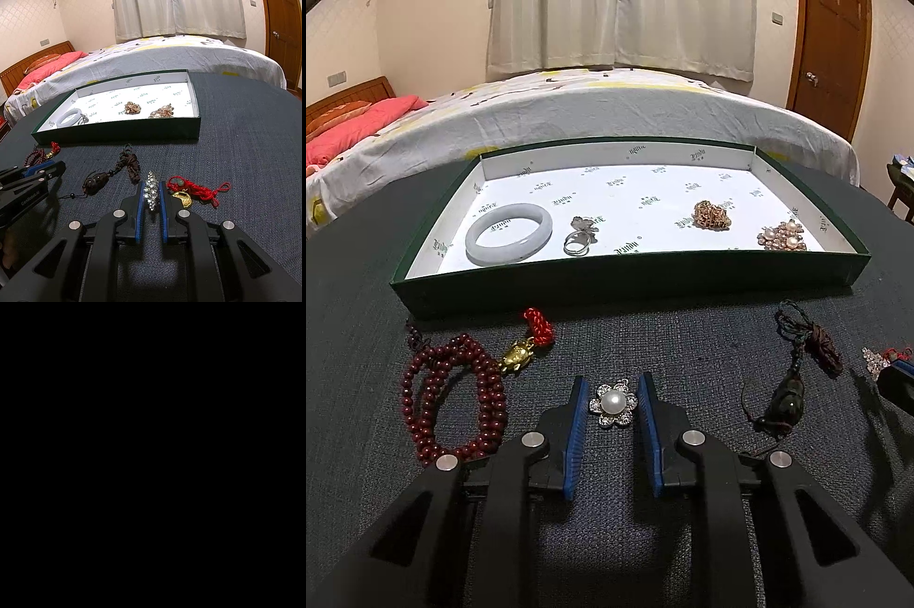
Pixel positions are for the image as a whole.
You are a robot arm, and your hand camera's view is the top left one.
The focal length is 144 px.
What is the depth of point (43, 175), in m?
0.126
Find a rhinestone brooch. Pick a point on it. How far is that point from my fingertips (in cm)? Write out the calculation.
Where the fingertips would meet: pixel (153, 190), depth ≈ 12.9 cm
Rhinestone brooch: pixel (151, 193), depth ≈ 12.1 cm
Forward = object depth - fingertip depth = 12.1 - 12.9 = -0.8 cm
Right of the fingertips ≈ -0.1 cm
Down from the fingertips ≈ 0.1 cm
Distance = √(forward² + right² + down²) = √((-0.8)² + (-0.1)² + 0.1²) = 0.8 cm
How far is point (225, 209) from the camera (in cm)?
11.6
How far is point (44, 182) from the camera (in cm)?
11.3
